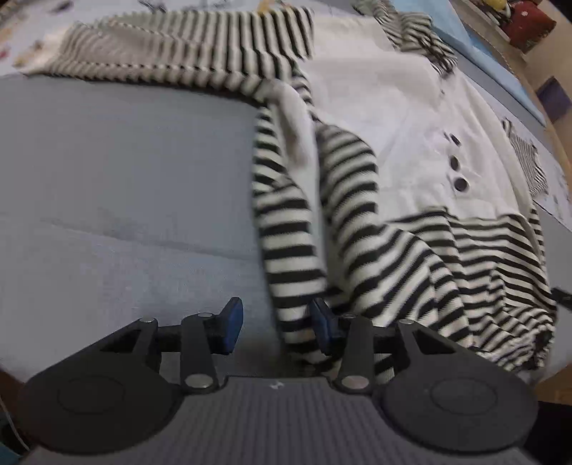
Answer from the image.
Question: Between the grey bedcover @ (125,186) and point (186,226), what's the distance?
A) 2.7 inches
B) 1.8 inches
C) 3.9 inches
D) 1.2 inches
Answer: A)

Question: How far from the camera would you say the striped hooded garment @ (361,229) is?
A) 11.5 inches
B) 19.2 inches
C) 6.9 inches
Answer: C)

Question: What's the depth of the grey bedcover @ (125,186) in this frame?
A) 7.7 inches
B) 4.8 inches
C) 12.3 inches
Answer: A)

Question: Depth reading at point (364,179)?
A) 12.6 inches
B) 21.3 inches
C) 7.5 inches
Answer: C)

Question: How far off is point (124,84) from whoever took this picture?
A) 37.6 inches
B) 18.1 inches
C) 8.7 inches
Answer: C)

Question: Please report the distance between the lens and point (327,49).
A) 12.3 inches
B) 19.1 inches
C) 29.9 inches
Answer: A)

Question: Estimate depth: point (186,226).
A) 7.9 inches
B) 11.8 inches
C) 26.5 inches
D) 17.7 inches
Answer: A)

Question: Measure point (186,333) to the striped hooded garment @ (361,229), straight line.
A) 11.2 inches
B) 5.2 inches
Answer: B)

